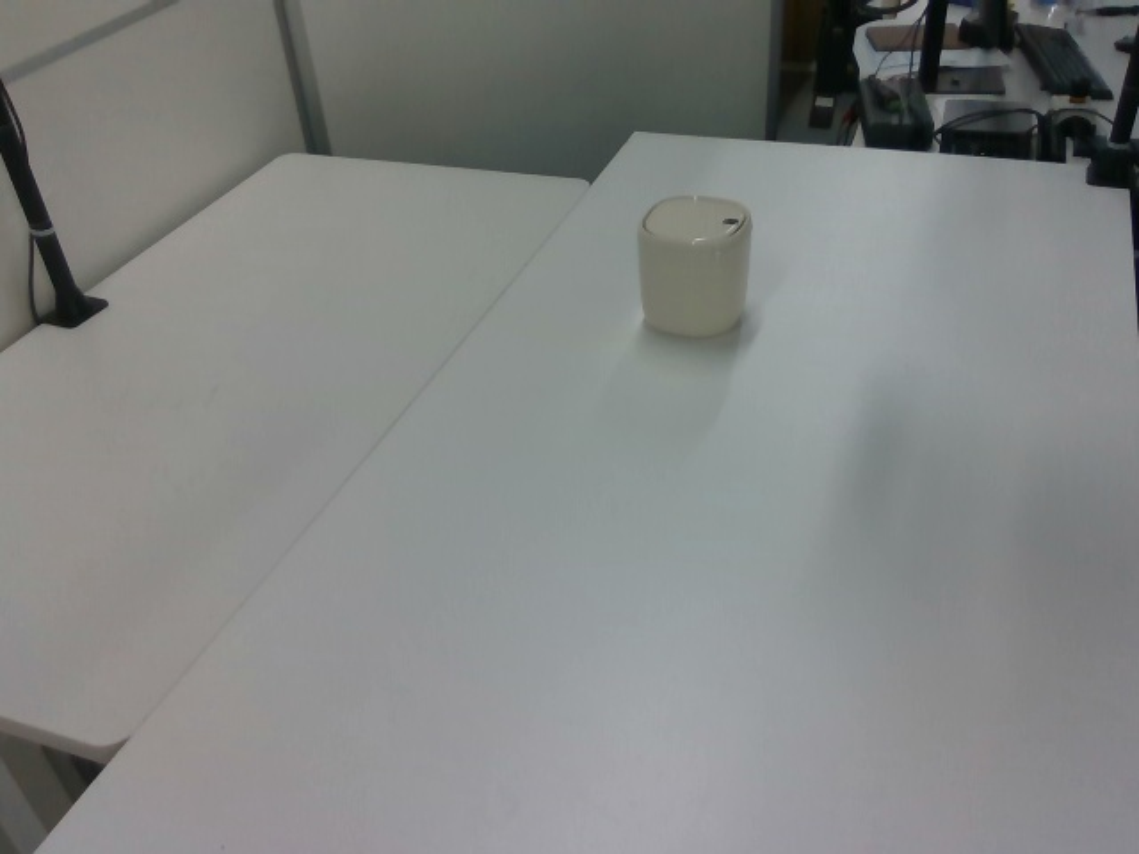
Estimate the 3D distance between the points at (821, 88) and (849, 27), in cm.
5.8
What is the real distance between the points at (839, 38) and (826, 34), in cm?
1.2
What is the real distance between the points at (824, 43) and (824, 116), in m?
0.078
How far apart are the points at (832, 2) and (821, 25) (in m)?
0.033
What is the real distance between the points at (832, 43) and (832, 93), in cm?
4.6
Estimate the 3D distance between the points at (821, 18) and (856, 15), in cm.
4.1
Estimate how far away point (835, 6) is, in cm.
98.0
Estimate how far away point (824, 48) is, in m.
0.976
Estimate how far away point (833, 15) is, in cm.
98.5
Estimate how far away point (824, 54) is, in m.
0.978
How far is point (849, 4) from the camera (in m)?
0.976
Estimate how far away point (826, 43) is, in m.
0.973
